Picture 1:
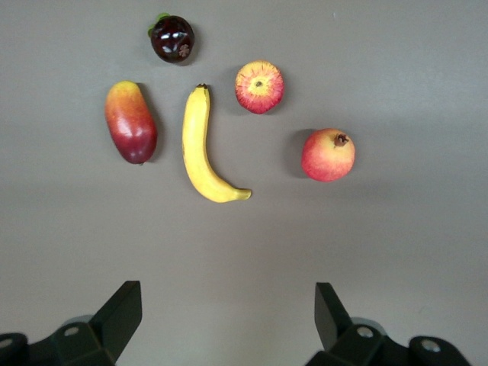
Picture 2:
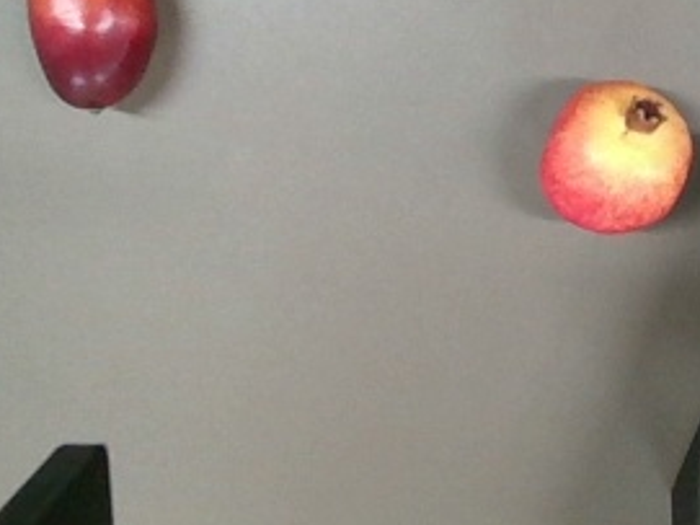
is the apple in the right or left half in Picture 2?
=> right
